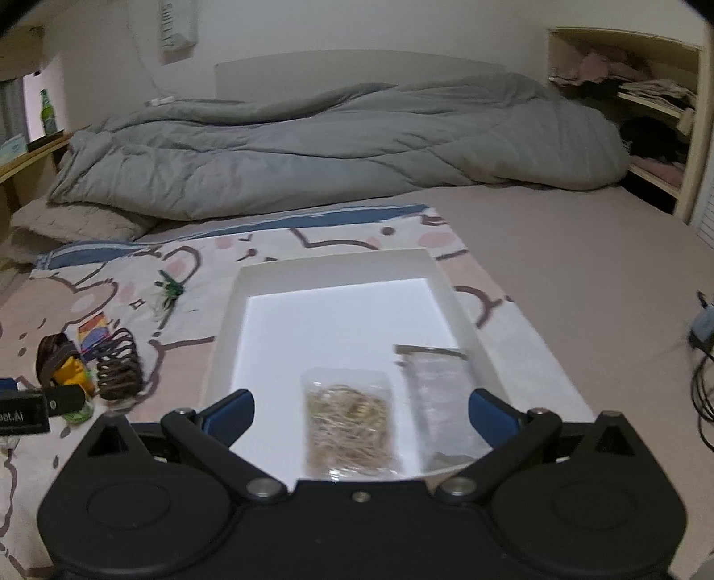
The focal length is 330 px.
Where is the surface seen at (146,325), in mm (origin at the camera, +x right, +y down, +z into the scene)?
(-329, 24, 423)

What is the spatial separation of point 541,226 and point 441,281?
1.278 ft

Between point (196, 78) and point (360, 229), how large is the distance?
100.0 cm

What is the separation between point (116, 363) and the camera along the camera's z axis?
311mm

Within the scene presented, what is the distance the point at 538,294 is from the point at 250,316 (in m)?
0.43

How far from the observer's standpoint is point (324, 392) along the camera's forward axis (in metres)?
0.29

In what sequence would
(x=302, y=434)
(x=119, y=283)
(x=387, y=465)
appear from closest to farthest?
(x=387, y=465)
(x=302, y=434)
(x=119, y=283)

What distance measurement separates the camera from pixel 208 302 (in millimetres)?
458

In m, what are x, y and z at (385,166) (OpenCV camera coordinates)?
(0.052, -0.346, 0.750)

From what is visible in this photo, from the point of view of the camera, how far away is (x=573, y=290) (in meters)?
0.47

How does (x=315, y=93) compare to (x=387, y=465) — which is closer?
(x=387, y=465)

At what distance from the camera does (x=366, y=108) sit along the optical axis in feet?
2.96

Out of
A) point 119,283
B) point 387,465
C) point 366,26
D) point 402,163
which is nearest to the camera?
point 387,465

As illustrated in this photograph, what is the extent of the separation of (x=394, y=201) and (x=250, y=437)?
0.60 m

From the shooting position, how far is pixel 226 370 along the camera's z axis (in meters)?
0.34

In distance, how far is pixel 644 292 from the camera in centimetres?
45.3

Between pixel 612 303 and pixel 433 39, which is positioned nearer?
pixel 612 303

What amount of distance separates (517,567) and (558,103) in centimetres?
135.3

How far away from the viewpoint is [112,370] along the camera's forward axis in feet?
1.00

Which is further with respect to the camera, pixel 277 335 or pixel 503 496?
pixel 277 335

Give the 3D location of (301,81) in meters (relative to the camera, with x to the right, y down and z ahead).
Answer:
(-0.228, -0.832, 0.989)

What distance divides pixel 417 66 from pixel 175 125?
890 mm

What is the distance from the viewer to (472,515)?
0.05 metres
